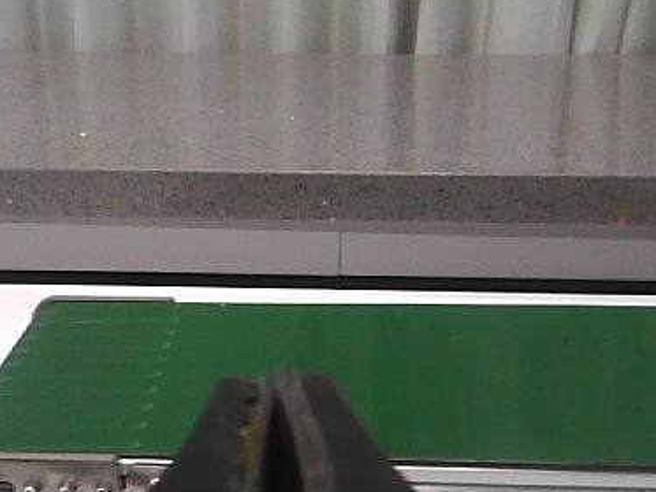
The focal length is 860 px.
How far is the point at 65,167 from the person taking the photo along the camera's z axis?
647mm

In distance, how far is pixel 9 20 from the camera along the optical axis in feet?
3.950

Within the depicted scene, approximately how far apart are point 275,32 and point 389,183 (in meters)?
0.675

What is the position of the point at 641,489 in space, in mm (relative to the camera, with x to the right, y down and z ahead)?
(122, 95, 351)

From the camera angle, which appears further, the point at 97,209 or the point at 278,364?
the point at 97,209

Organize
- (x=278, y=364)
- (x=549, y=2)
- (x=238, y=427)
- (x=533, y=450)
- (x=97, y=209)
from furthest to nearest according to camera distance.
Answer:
1. (x=549, y=2)
2. (x=97, y=209)
3. (x=278, y=364)
4. (x=533, y=450)
5. (x=238, y=427)

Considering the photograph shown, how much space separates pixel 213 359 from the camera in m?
0.426

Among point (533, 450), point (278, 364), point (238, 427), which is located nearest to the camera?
point (238, 427)

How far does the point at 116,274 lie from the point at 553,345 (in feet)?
1.222

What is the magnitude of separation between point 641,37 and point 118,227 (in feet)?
2.882

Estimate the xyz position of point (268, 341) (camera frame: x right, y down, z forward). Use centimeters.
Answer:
(-3.1, 5.0, 44.6)

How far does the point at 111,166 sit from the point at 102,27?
0.637m

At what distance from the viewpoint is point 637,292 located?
687 mm

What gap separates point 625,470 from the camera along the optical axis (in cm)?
35.1

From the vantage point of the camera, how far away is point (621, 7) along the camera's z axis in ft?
4.024

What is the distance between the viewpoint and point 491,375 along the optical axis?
415 mm

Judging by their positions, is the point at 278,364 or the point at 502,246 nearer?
the point at 278,364

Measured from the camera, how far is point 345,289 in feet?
2.258

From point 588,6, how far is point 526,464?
1.014m

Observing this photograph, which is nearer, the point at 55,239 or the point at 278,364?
the point at 278,364

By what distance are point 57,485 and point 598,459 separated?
8.48 inches

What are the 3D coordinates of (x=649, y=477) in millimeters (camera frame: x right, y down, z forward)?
(125, 90, 349)

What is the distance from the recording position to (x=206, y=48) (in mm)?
1263
